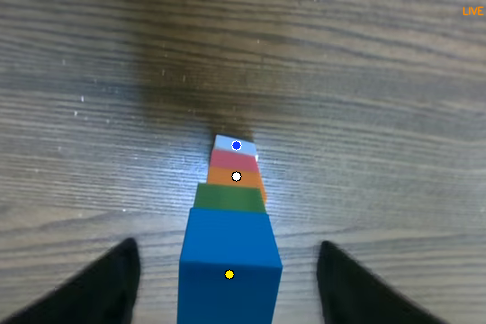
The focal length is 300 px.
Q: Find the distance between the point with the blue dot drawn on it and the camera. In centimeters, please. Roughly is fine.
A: ~18 cm
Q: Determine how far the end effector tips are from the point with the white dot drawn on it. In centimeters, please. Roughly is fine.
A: ~4 cm
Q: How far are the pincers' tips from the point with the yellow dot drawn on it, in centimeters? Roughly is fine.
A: ~3 cm
